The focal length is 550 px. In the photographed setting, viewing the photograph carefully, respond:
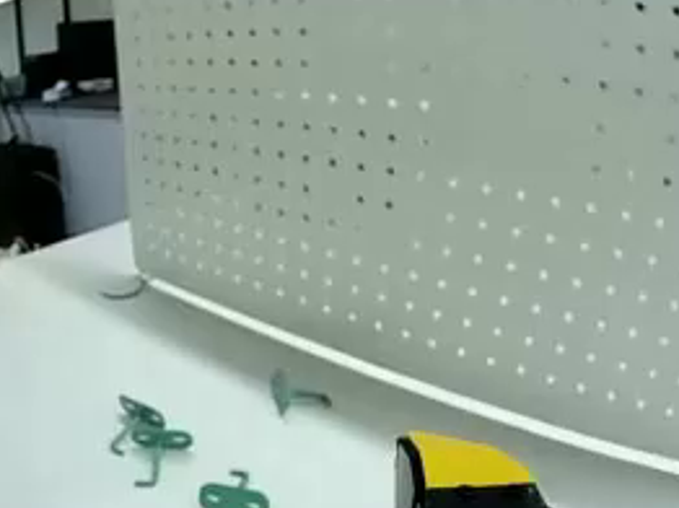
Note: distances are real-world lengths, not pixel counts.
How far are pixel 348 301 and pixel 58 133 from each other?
2481 millimetres

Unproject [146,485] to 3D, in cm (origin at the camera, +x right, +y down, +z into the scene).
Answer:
(-11.8, 16.0, 32.9)

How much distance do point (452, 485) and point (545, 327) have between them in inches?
12.44

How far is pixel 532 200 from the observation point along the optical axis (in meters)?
0.36

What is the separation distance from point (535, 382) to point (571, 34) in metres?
0.24

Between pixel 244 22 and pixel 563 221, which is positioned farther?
pixel 244 22

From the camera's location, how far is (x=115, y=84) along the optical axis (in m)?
2.86

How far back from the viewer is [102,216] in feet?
8.04

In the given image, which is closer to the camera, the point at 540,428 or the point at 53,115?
the point at 540,428

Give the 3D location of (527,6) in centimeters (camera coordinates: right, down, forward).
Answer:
(13.2, -15.0, 31.8)

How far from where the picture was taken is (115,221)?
7.951ft

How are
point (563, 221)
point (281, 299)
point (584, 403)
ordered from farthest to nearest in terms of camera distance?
point (281, 299)
point (584, 403)
point (563, 221)

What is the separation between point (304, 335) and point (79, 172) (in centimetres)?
233.6

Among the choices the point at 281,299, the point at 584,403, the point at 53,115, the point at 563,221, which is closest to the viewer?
the point at 563,221

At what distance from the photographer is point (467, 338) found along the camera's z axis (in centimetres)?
42.0

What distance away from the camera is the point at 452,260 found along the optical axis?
408mm

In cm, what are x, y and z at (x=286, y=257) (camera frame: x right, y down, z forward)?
(-4.7, 0.3, 49.1)

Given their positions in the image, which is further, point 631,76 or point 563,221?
point 563,221

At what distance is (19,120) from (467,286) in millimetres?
2961

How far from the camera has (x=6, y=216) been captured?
2412 millimetres

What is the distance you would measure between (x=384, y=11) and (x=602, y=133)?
6.89 inches

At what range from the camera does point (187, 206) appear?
21.27 inches

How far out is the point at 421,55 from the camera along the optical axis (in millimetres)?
368
